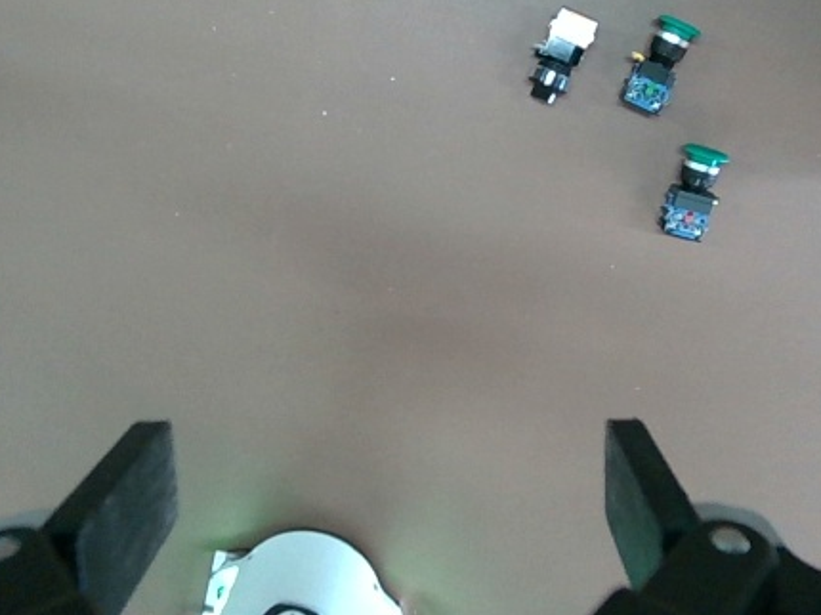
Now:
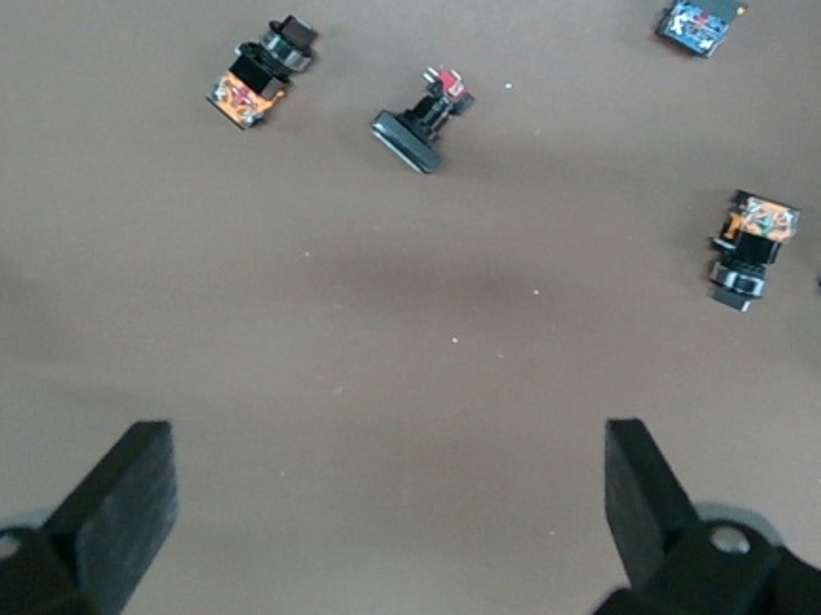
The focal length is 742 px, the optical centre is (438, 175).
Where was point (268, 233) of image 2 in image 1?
[185, 8]
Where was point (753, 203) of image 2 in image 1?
[567, 17]
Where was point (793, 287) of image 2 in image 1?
[597, 96]
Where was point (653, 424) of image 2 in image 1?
[478, 202]
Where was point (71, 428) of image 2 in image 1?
[12, 158]
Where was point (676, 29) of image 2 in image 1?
out of view
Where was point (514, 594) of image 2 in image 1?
[354, 339]
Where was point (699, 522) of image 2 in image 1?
on the gripper
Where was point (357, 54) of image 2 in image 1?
out of view
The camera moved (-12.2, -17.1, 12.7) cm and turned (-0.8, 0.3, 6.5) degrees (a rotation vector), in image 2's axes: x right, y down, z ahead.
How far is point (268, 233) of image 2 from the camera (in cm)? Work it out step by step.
In image 1: (185, 8)
Lens distortion: small
Corrected for the turn = (185, 8) rotated by (0.8, -0.3, -6.5) degrees = (162, 27)
Disparity in y = 27 - 233 = -206 px
Pixels from centre = 27 - 175 = -148 px
Depth = (focal length × move down - pixels from centre × move ahead) / disparity = (742 × (-17.1) - (-148) × 12.7) / (-206) = (-12688.2 - (-1879.6)) / (-206) = -10808.6 / (-206) = 52.5 cm
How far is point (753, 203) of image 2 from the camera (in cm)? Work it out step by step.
In image 1: (567, 17)
Lens distortion: small
Corrected for the turn = (567, 17) rotated by (0.8, -0.3, -6.5) degrees = (544, -7)
Disparity in y = -7 - 203 = -210 px
Pixels from centre = -7 - 175 = -182 px
Depth = (focal length × move down - pixels from centre × move ahead) / disparity = (742 × (-17.1) - (-182) × 12.7) / (-210) = (-12688.2 - (-2311.4)) / (-210) = -10376.8 / (-210) = 49.4 cm
